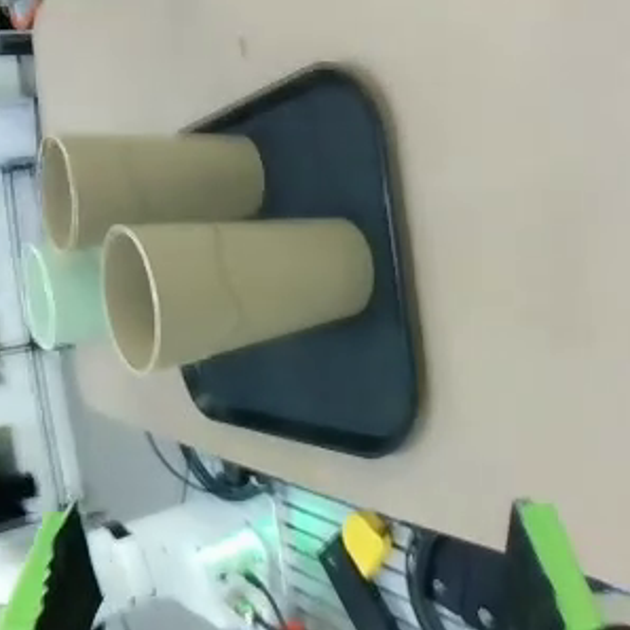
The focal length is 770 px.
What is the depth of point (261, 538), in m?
0.970
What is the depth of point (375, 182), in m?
0.470
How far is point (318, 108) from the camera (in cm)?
50.8
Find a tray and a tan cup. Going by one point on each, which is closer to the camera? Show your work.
Tray: at (337, 385), depth ≈ 54.2 cm
Tan cup: at (197, 292), depth ≈ 41.4 cm
Comparison: 41.4 < 54.2
Closer: tan cup
